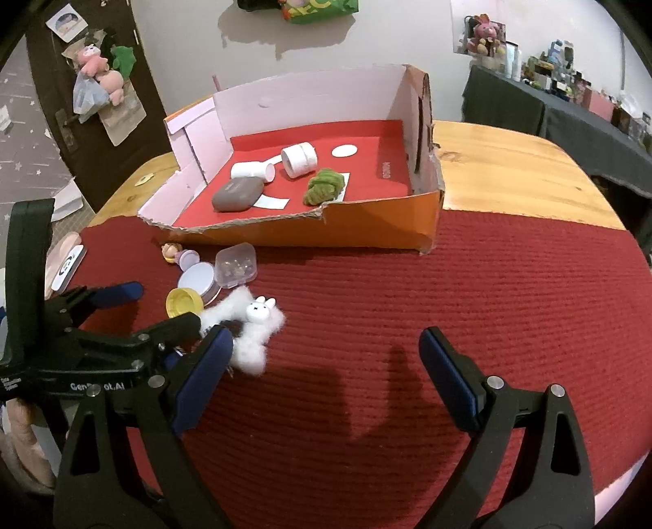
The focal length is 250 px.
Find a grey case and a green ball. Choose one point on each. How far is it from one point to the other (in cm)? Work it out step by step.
Grey case: at (238, 195), depth: about 23.2 cm
Green ball: at (324, 186), depth: about 21.3 cm
Offset across the image: about 8.4 cm
Depth offset = 23.2 - 21.3 = 1.9 cm
Distance = sqrt(offset across the image^2 + depth offset^2) = sqrt(8.4^2 + 1.9^2) = 8.6 cm
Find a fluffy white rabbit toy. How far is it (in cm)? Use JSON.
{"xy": [255, 326], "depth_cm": 14.6}
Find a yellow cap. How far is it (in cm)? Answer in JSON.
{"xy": [183, 302], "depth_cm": 16.7}
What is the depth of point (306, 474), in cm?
9.7
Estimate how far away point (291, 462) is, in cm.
10.3
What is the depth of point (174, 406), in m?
0.056
